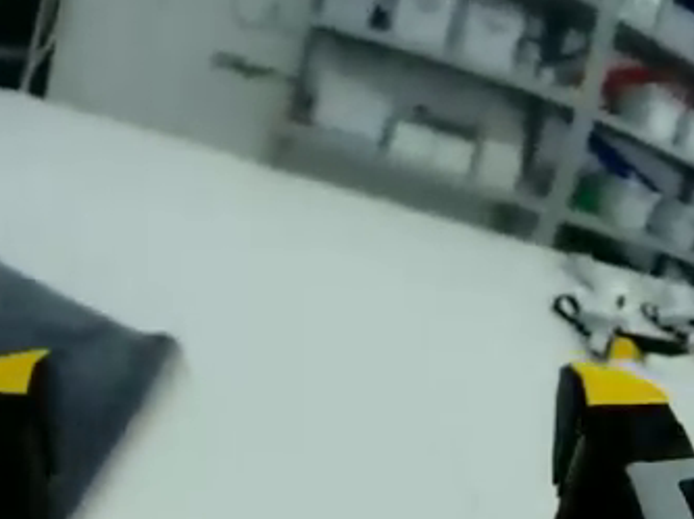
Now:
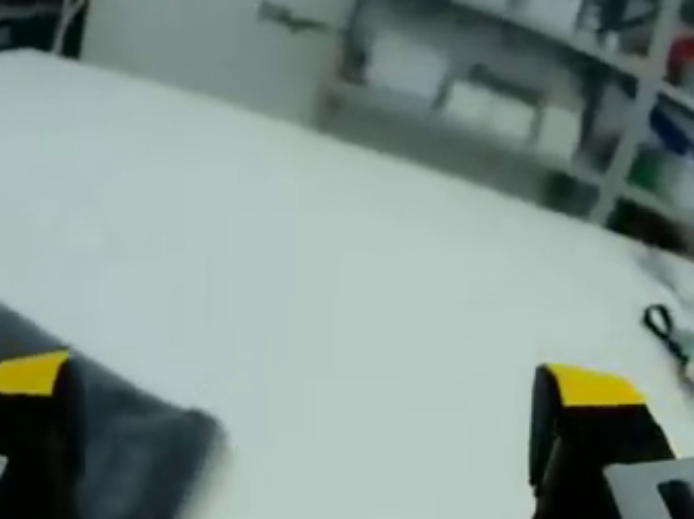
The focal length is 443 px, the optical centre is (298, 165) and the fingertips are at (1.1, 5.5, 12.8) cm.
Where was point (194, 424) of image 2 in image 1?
[155, 342]
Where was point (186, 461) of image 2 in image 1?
[150, 362]
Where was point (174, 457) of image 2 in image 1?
[141, 360]
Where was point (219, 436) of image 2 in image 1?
[176, 350]
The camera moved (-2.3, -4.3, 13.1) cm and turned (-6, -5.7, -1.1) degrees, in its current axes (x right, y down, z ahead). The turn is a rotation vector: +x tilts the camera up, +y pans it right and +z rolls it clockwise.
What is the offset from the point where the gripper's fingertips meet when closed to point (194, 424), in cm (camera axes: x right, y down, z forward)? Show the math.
In image 1: (155, 342)
Lens distortion: too large to triangulate
Depth by eye ≈ 21.5 cm
Right of the camera ≈ -5.9 cm
Down from the camera ≈ 14.7 cm
From the fingertips = (right, down, depth) − fingertips = (-5.9, 14.7, 21.5) − (1.1, 5.5, 12.8) = (-7.0, 9.2, 8.7) cm
Would the fingertips close on that exact spot? no
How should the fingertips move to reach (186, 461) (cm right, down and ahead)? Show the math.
In image 1: (150, 362)
Lens distortion: too large to triangulate
Depth by eye ≈ 18.9 cm
Right of the camera ≈ -5.9 cm
Down from the camera ≈ 15.6 cm
From the fingertips = (right, down, depth) − fingertips = (-5.9, 15.6, 18.9) − (1.1, 5.5, 12.8) = (-7.0, 10.1, 6.1) cm
Would the fingertips close on that exact spot? no
